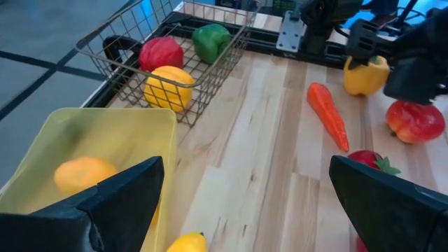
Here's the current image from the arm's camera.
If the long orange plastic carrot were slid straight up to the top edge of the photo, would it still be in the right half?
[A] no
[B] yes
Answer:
[B]
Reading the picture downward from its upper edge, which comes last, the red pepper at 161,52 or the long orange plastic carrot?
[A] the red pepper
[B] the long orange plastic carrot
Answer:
[B]
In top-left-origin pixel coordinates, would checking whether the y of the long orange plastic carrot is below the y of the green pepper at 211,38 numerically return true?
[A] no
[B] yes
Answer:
[A]
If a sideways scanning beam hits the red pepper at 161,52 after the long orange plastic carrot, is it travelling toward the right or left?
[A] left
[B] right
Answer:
[A]
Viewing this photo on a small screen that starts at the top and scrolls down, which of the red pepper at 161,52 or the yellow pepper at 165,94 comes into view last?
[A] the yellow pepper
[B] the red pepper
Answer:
[A]
